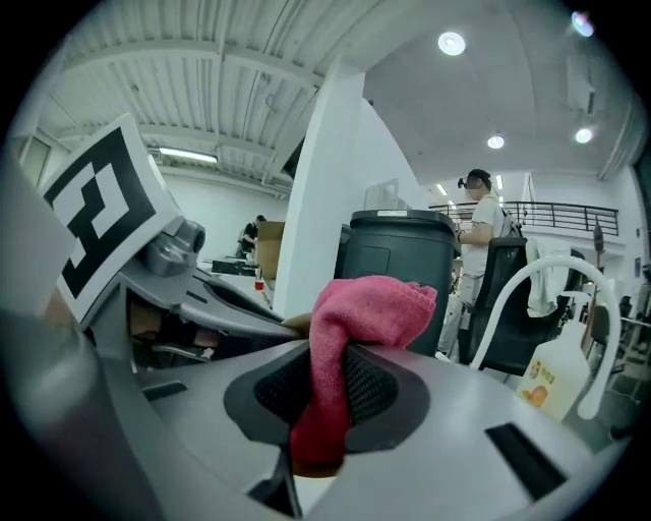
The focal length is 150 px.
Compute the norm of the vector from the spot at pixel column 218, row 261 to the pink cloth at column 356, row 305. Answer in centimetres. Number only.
186.1

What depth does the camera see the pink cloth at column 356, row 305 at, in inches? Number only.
3.8

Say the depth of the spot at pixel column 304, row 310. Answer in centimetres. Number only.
75.4

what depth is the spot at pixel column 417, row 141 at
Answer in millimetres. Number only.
3509

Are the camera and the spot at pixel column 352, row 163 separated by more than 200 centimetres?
No

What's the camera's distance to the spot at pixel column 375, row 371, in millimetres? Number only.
65

